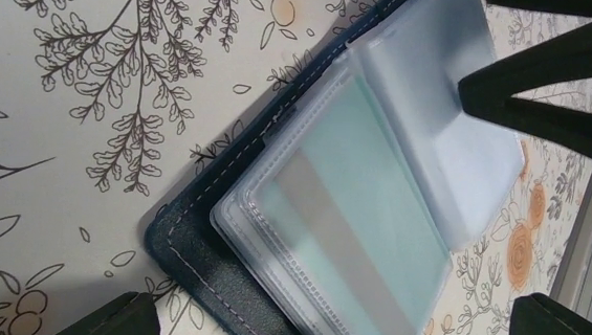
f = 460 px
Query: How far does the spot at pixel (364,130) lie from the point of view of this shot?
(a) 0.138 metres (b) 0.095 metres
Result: (a) 0.138 metres
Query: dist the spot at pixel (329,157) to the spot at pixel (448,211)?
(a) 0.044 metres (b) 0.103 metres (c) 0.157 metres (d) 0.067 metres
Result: (d) 0.067 metres
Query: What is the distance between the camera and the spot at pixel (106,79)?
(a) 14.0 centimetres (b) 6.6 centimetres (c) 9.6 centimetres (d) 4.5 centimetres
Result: (c) 9.6 centimetres
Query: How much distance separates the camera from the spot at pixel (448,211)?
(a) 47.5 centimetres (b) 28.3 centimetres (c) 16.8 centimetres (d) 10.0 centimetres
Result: (c) 16.8 centimetres
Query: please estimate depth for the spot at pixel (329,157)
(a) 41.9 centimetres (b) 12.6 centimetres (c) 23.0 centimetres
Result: (b) 12.6 centimetres
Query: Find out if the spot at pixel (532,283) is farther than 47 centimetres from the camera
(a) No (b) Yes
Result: (a) No
